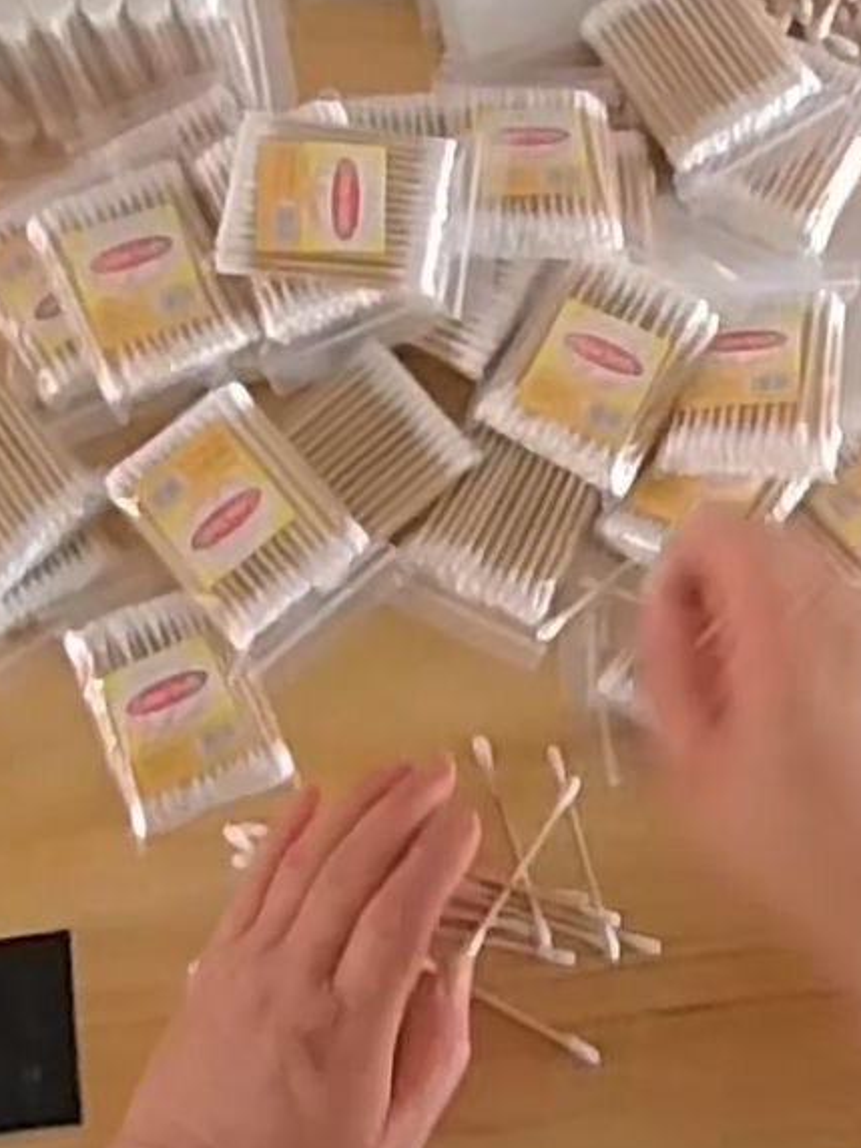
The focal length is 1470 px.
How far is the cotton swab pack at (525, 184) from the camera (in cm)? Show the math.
Edges: (455, 134), (616, 134)
Physical span ≈ 5.7 cm
Span in pixels = 616 - 455 = 161 px
Depth = focal length · physical span / span in pixels = 1470 · 5.7 / 161 = 52.0 cm
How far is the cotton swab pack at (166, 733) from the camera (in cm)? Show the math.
Edges: (139, 602), (222, 811)
Physical span ≈ 7.8 cm
Span in pixels = √((222 - 139)² + (811 - 602)²) = 225 px
Depth = focal length · physical span / span in pixels = 1470 · 7.8 / 225 = 51.0 cm
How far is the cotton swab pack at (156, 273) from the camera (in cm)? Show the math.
Edges: (95, 184), (189, 387)
Physical span ≈ 7.8 cm
Span in pixels = √((189 - 95)² + (387 - 184)²) = 224 px
Depth = focal length · physical span / span in pixels = 1470 · 7.8 / 224 = 51.2 cm
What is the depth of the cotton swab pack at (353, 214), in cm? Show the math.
Edges: (216, 227), (455, 227)
Physical span ≈ 8.1 cm
Span in pixels = 455 - 216 = 239 px
Depth = focal length · physical span / span in pixels = 1470 · 8.1 / 239 = 49.8 cm
